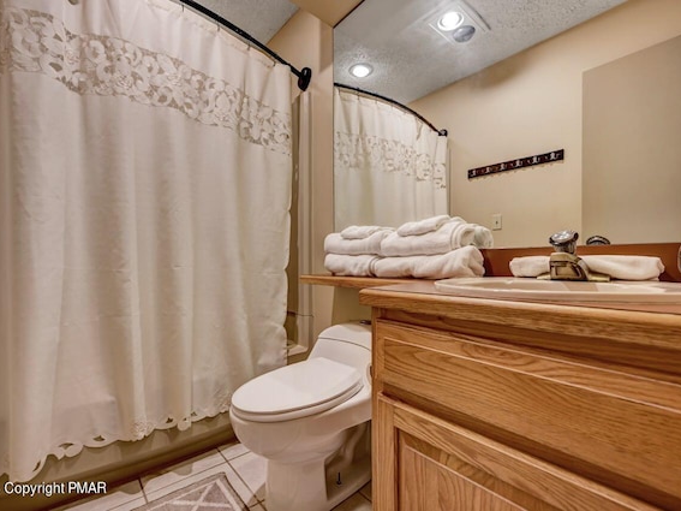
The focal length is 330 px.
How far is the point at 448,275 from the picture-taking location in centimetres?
101

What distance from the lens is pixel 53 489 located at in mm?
1101

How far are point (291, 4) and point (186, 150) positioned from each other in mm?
1034

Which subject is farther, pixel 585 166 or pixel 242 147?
pixel 242 147

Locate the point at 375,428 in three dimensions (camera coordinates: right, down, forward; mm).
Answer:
(73, 363, 692)

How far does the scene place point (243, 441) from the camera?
0.95 metres

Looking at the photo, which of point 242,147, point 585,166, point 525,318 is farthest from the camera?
point 242,147

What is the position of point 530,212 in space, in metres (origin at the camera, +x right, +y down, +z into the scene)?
(0.60, -0.14, 1.03)

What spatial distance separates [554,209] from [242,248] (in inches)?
47.5

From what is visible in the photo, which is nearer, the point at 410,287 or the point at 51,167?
the point at 410,287

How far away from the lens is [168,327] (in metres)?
1.29

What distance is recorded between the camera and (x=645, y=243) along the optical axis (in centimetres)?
83

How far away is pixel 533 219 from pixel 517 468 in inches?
30.4

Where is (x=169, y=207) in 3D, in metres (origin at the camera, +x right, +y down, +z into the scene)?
(-0.66, -0.19, 1.27)

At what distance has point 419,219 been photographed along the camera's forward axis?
4.29 ft

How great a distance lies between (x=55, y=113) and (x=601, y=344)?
4.89 ft

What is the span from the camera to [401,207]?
1.41 metres

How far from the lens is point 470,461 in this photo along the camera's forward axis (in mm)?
531

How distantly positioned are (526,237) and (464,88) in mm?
590

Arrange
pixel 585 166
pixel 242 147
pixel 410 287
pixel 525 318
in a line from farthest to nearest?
pixel 242 147 → pixel 585 166 → pixel 410 287 → pixel 525 318

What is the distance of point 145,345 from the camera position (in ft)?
4.06

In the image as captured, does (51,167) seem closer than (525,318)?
No

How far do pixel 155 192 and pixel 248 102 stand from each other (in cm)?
59
